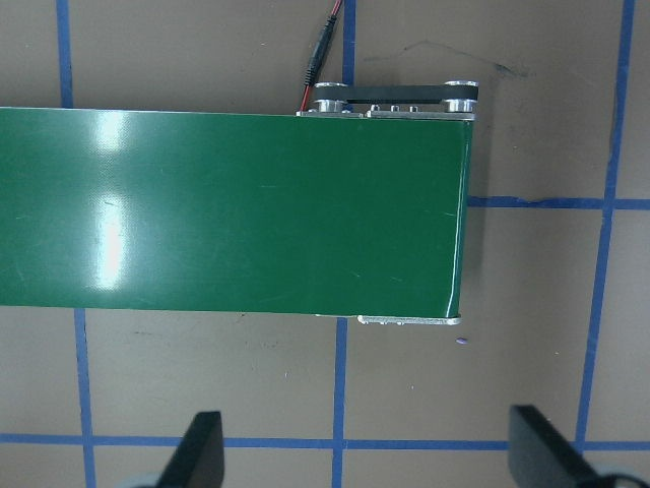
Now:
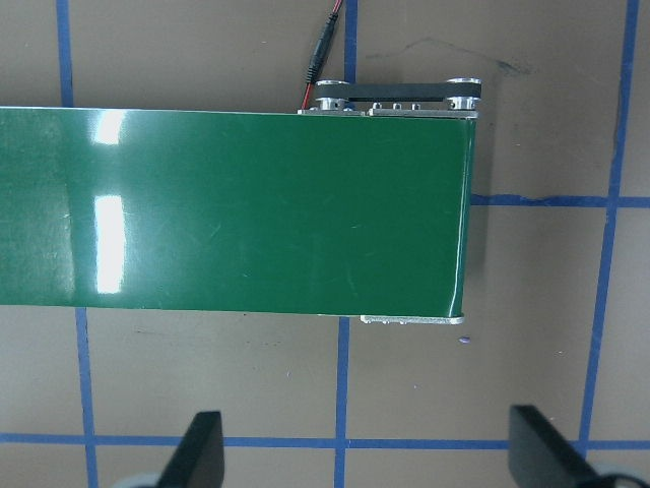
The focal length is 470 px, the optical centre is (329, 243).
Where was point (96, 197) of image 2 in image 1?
[94, 198]
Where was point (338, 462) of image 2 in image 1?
[336, 462]
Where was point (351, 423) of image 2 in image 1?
[349, 424]
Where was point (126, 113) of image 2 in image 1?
[124, 114]
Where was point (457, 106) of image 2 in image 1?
[454, 108]
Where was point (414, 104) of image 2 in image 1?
[412, 106]
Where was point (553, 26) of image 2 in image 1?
[549, 30]
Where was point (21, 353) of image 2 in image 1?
[20, 353]
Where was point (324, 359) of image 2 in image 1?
[322, 360]
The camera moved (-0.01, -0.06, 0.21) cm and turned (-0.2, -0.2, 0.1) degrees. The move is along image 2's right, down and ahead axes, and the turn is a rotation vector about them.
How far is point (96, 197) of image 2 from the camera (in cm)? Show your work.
Match in image 1: (94, 198)
Lens distortion: small
With the camera's turn undone = (94, 198) rotated by (0.2, 0.2, -0.1) degrees = (96, 197)
Parallax in x = 96 − 96 = 0 px, too small to triangulate
Estimated depth ≈ 35.4 cm
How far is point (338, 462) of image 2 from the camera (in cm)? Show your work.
Match in image 1: (336, 462)
Lens distortion: small
With the camera's turn undone = (336, 462) rotated by (0.2, 0.2, -0.1) degrees = (338, 460)
Parallax in y = 460 − 462 = -2 px, too small to triangulate
Estimated depth ≈ 46.4 cm
